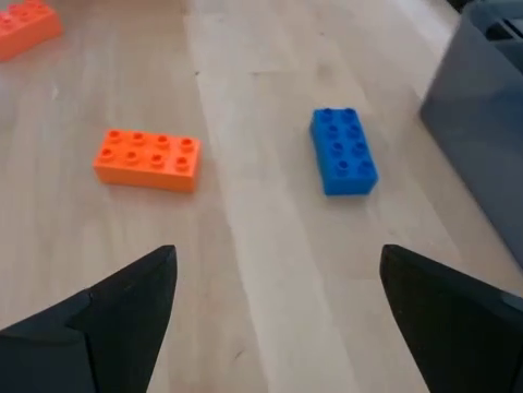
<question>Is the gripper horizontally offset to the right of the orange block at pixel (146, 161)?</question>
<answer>Yes</answer>
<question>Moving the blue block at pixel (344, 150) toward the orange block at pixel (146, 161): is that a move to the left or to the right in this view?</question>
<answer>left</answer>
